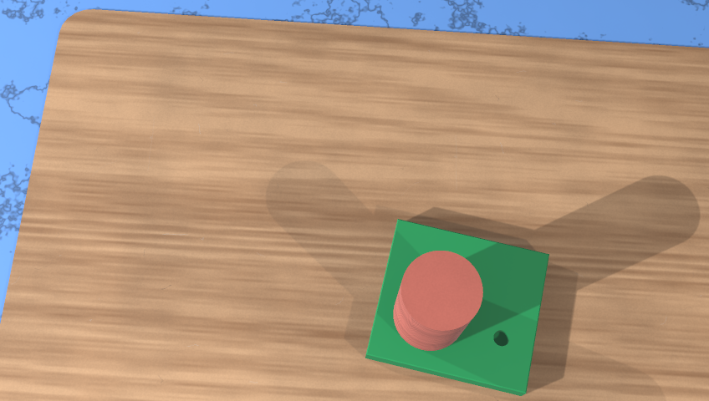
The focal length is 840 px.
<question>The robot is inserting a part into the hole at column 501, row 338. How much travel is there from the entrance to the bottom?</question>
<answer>0.4 cm</answer>
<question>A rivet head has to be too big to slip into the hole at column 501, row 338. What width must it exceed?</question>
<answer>0.7 cm</answer>
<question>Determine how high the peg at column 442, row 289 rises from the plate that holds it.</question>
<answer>4.8 cm</answer>
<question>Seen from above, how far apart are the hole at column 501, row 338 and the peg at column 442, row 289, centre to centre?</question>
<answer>3.4 cm</answer>
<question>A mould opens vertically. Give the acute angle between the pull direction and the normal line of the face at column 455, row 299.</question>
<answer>0°</answer>
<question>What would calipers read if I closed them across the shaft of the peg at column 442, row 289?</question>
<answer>3.3 cm</answer>
